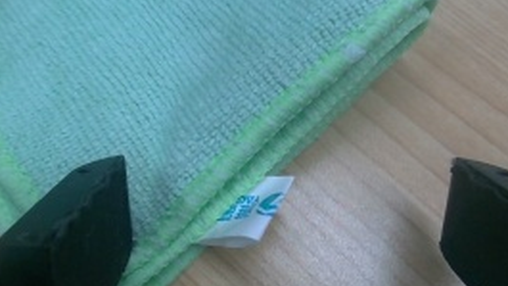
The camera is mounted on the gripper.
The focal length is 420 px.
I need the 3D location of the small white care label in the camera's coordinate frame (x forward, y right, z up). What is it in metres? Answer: (0.102, -0.003, -0.018)
